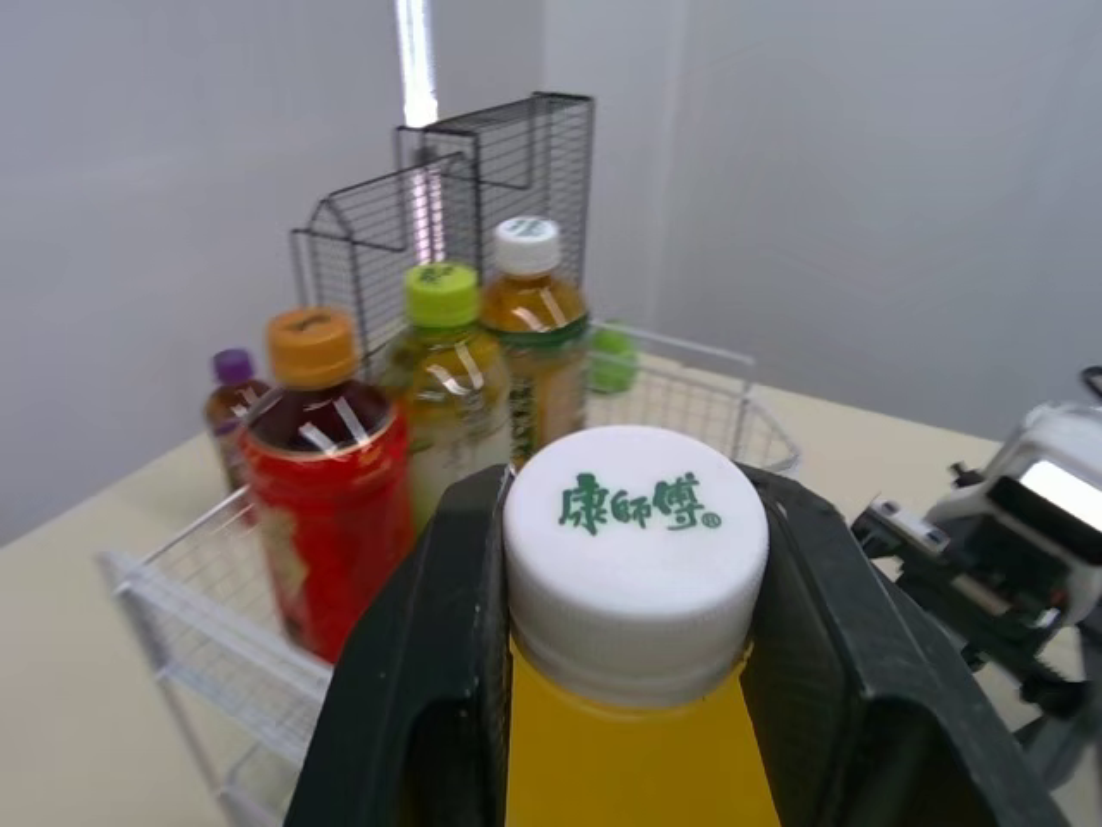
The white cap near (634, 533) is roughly 3 centimetres across.
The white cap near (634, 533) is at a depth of 8 centimetres.
